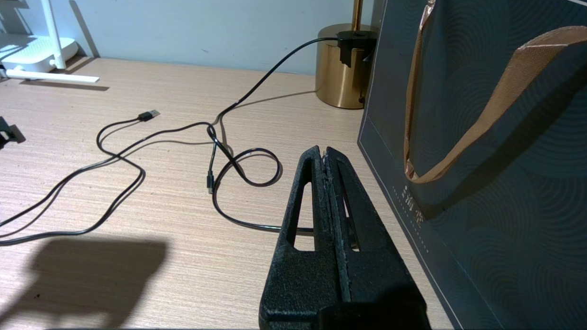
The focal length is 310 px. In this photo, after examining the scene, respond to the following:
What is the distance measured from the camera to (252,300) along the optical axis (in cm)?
28.1

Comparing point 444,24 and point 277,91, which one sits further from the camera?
point 277,91

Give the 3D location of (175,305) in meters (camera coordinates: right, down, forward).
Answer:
(-0.105, 0.127, 0.277)

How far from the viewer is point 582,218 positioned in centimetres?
15.1

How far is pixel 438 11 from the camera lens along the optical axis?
0.235m

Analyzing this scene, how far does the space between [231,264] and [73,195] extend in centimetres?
22.6

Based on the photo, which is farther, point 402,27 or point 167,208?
point 167,208

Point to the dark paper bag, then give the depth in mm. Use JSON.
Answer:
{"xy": [491, 162], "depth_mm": 205}

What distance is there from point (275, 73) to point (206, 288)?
443 millimetres

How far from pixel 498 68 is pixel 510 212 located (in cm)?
9.2

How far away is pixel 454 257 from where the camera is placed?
259mm

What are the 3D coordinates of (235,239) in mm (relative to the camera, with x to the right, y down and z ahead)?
(-62, 80, 331)

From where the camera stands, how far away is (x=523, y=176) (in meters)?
0.181

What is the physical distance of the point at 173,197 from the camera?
375 mm

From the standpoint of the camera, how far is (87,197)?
14.72 inches

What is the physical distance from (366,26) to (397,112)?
24.6cm

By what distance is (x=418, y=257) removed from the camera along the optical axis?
0.324 metres

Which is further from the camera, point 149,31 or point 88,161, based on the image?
point 149,31
